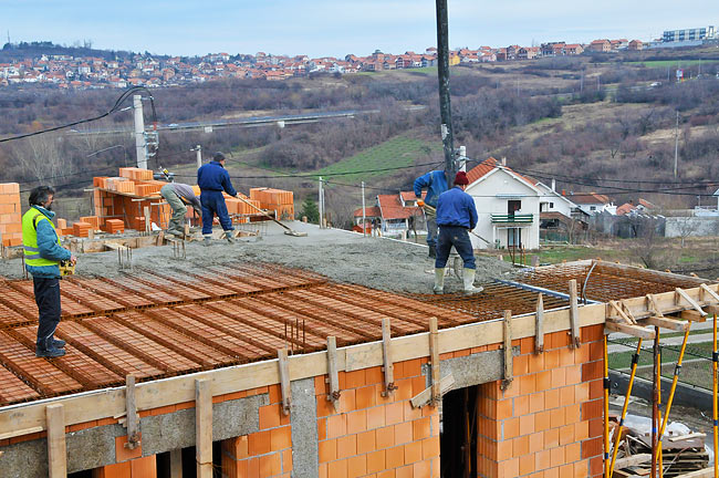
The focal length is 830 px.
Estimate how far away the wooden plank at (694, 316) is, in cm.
1015.6
